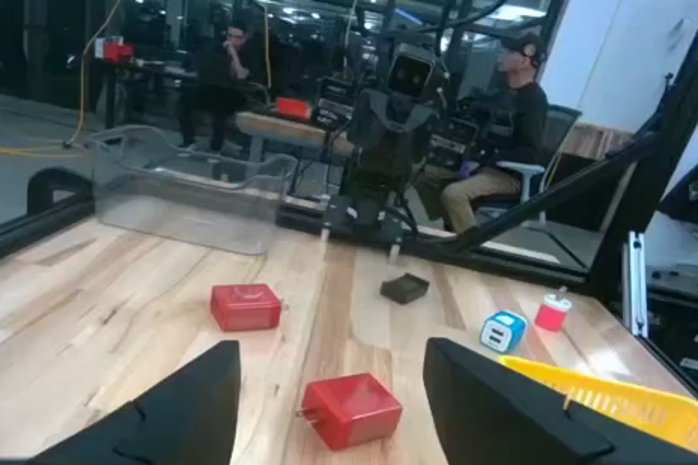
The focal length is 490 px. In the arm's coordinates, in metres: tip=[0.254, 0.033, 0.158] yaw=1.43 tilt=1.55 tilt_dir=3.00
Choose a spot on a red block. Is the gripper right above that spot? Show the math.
Red block: pixel (349, 407)
Going straight down, the gripper lands: below the image
Gap right in the image ≈ 0.055 m
Gap up in the image ≈ 0.189 m
Image right, in the arm's axes = (cos(yaw), sin(yaw)) = (cos(1.43), sin(1.43)) = (0.140, 0.990)
Image up, in the arm's axes = (-sin(yaw), cos(yaw)) = (-0.990, 0.140)
Move = gap right * image right + gap up * image up = 0.055 * (0.140, 0.990) + 0.189 * (-0.990, 0.140) = (-0.179, 0.081) m
New position = tip + move = (0.254, 0.033) + (-0.179, 0.081) = (0.075, 0.114) m
Distance to move = sqrt((-0.179)^2 + 0.081^2) = 0.196 m
Lined up (within 0.02 m)? 0.196 >= 0.02, so no
